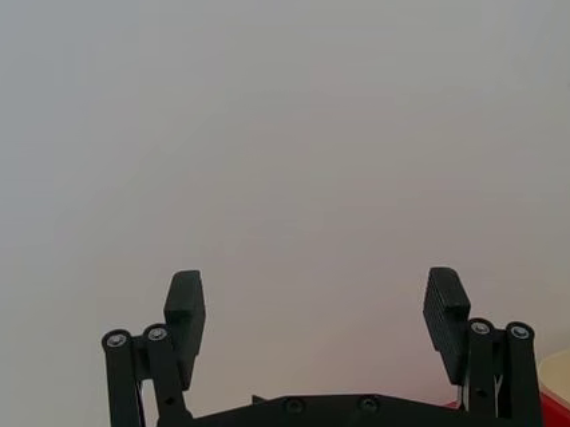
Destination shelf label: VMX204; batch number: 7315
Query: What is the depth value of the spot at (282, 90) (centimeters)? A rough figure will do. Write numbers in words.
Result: forty-two centimetres
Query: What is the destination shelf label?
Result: The destination shelf label is VMX204.
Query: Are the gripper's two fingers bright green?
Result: No, the gripper's two fingers are black.
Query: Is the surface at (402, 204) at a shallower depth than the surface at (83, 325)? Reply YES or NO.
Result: NO
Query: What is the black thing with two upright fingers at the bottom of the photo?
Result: It is a robot gripper, seen with its two fingers apart.
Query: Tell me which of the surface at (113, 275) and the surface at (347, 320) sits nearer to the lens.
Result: the surface at (113, 275)
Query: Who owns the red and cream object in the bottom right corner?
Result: I can't tell from the photo who owns it.
